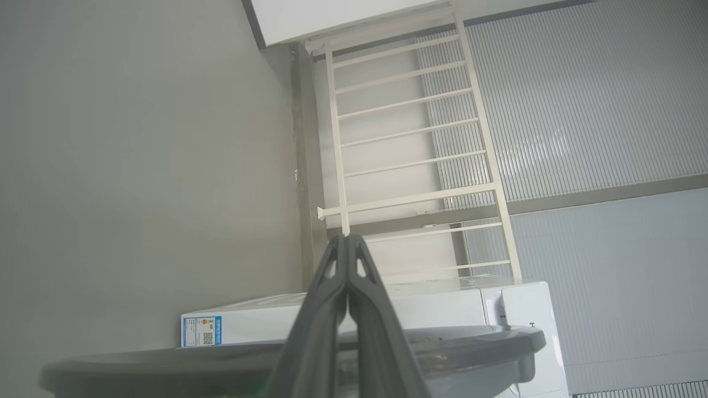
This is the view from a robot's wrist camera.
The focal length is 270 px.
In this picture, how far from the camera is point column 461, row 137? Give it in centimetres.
It's roughly 126.8 cm from the lens.
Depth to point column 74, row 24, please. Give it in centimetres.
It's about 47.2 cm away.
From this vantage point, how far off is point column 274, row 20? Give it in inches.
43.9 in, roughly.
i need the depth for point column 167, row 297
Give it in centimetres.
Roughly 57.9 cm from the viewpoint.
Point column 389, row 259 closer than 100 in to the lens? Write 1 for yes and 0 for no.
1
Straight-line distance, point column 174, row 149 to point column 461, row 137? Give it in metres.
I'd say 1.140 m.
